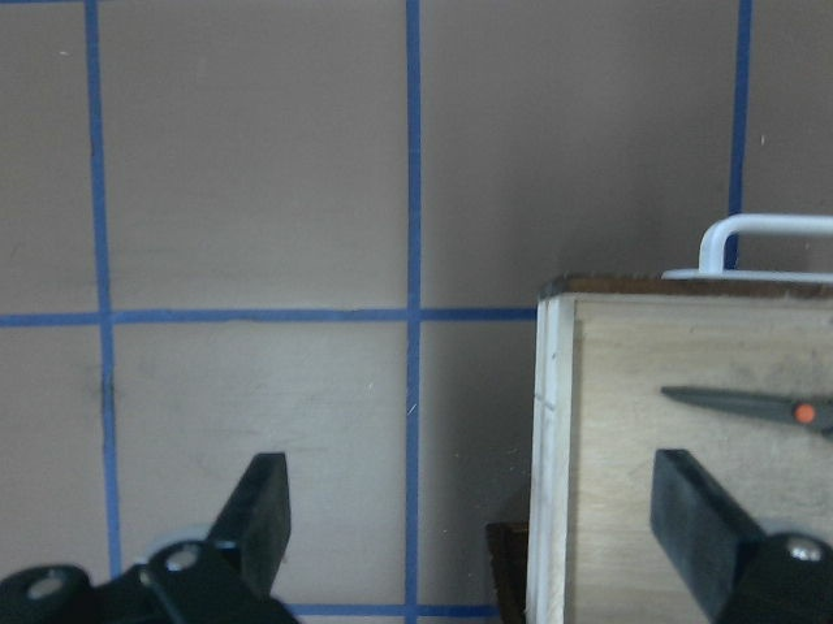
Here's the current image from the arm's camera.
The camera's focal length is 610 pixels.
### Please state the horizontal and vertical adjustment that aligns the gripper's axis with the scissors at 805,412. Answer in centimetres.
right by 19.9 centimetres, down by 5.7 centimetres

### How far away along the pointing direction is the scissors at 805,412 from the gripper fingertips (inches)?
7.2 inches

